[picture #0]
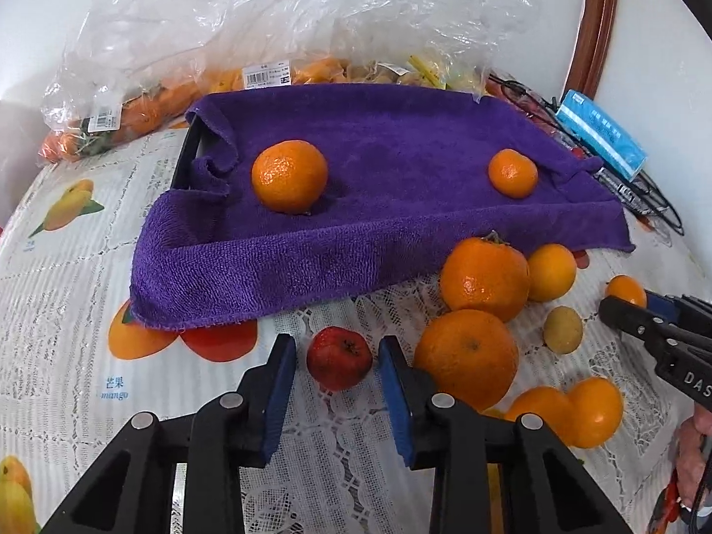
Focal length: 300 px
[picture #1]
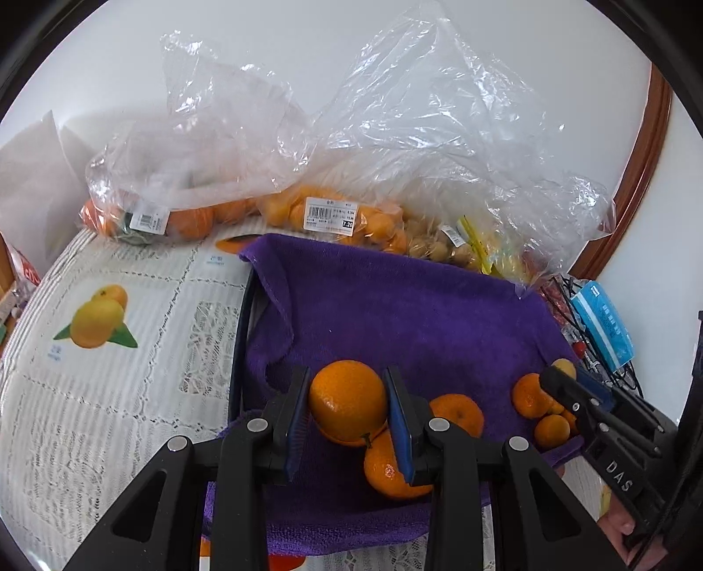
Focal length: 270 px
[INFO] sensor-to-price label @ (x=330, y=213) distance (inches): 11
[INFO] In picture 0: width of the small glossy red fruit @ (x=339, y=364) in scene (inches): 1
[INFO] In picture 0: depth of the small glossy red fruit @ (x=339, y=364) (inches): 4
